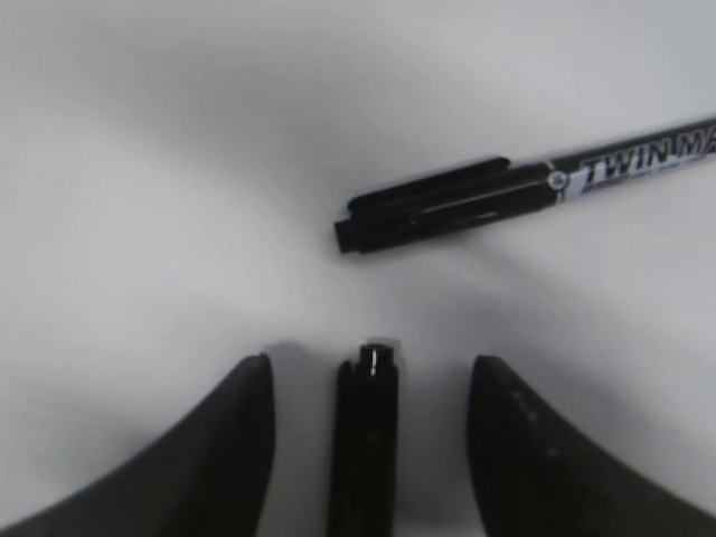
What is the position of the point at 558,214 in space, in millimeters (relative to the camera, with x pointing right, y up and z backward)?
(47, 8, -130)

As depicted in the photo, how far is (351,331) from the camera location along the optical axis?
128 mm

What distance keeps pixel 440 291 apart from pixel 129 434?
0.078m

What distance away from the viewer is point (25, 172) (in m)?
0.130

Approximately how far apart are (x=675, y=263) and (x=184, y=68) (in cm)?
12.4

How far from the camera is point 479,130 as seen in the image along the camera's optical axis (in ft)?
0.428

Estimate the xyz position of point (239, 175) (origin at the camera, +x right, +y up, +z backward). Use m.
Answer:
(-0.028, 0.018, -0.130)

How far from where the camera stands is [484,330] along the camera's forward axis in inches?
5.05

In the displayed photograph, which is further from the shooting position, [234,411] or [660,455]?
[660,455]

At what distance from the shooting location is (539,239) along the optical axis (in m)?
0.129

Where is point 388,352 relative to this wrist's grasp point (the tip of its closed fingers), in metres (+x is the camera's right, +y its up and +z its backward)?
(0.004, 0.009, 0.000)

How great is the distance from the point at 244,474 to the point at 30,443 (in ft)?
0.206

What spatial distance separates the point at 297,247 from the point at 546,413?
0.065 meters

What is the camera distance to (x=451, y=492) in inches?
4.96

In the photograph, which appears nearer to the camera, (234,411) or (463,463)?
(234,411)

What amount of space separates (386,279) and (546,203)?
0.131 feet

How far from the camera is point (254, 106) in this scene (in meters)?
0.131

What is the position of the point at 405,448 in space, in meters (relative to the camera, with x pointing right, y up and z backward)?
(0.011, -0.045, -0.127)

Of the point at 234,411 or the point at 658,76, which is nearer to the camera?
the point at 234,411

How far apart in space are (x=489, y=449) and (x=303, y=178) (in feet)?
0.232

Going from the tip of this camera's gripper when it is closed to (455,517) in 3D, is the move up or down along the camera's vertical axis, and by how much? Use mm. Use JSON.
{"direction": "down", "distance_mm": 29}

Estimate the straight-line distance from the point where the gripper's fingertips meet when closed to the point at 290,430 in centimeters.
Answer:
2.1

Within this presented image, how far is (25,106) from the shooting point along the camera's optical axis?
5.13 inches

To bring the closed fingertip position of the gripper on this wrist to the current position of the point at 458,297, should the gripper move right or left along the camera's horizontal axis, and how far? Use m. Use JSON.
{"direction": "right", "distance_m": 0.021}

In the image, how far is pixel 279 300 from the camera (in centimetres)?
12.8
